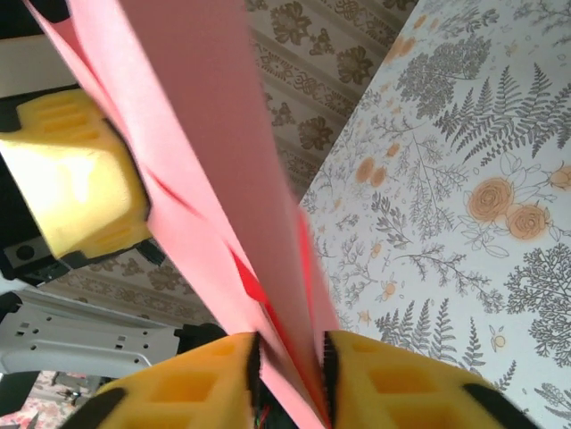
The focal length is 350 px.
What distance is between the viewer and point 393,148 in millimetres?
453

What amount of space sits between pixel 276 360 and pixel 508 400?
52mm

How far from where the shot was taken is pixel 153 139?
0.06 meters

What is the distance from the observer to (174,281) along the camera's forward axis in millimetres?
763

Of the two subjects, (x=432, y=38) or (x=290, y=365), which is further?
(x=432, y=38)

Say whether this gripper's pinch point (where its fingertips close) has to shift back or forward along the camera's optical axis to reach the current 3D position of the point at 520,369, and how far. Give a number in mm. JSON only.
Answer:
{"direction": "forward", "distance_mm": 133}

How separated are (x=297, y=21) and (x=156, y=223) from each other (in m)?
0.60

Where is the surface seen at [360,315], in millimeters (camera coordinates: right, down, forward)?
(81, 113, 386)

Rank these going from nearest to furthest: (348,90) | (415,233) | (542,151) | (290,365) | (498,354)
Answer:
(290,365) → (498,354) → (542,151) → (415,233) → (348,90)

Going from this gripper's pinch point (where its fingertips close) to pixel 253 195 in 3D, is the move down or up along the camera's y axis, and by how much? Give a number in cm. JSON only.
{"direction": "up", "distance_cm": 3.9}

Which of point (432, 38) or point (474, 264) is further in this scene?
point (432, 38)

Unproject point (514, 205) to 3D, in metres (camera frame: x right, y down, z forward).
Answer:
(0.180, -0.007, 0.274)

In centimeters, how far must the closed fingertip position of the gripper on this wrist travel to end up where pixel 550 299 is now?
21.8

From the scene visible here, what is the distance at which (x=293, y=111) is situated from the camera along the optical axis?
65.3cm

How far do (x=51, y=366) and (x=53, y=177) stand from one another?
0.42 m

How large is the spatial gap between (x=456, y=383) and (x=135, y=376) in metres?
0.06

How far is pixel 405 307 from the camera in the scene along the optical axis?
333 mm

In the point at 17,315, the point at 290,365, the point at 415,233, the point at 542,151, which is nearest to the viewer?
the point at 290,365

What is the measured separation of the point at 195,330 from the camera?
445 millimetres

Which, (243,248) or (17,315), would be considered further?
(17,315)

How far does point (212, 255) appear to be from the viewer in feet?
0.26

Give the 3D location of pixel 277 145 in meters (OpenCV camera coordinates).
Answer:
(-0.020, -0.133, 0.675)

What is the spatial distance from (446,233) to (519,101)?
0.13 meters

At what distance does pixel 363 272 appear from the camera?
1.352ft

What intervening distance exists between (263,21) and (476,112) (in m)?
0.40

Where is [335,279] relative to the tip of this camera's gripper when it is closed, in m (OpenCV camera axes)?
(0.061, 0.050, 0.368)

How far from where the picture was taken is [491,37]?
0.37 m
